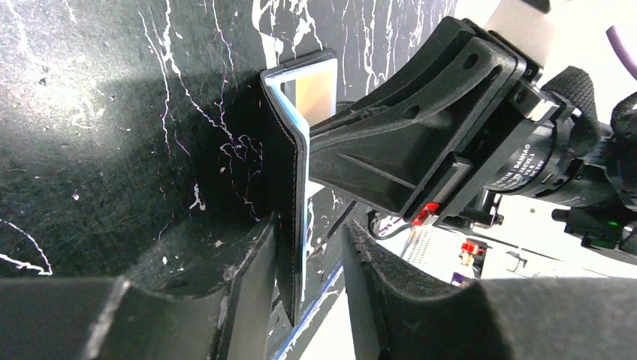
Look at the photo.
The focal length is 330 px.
The spot at pixel [418, 15] lies at roughly 38.1 cm from the camera.
The spot at pixel [615, 236] lies at roughly 20.5 cm from the camera.
The spot at pixel [469, 36] lies at roughly 15.5 cm from the camera.
The spot at pixel [357, 317] lies at roughly 9.6 cm from the camera.
The spot at pixel [109, 132] lies at roughly 11.0 cm from the camera.
The spot at pixel [90, 325] lies at roughly 3.1 cm from the camera.
Relative to the camera, the spot at pixel [625, 184] sits at a depth of 16.2 cm.
Taking depth into account, the spot at pixel [357, 317] and the spot at pixel [109, 132] are 10.2 cm apart.
